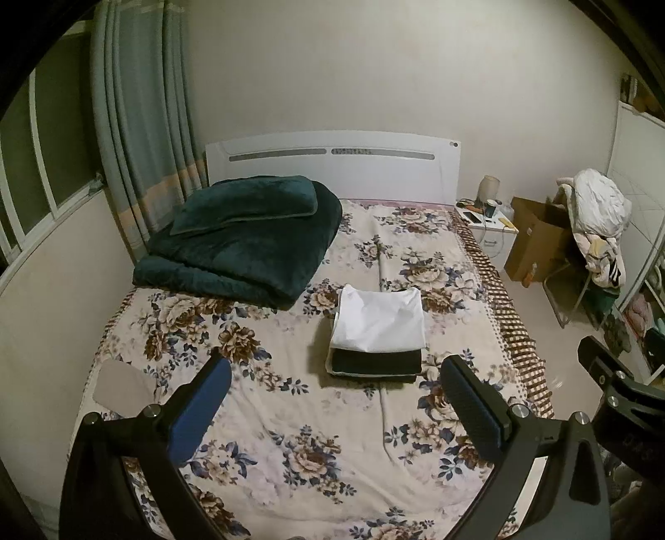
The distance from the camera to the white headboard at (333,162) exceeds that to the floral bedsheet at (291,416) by 34.8 in.
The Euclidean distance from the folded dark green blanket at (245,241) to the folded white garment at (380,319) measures 23.3 in.
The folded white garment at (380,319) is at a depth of 24.6 in.
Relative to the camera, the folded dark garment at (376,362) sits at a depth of 23.9 in.
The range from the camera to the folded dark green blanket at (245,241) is 36.2 in.
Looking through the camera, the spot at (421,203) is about 61.4 in away.
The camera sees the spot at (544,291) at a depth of 59.9 in.
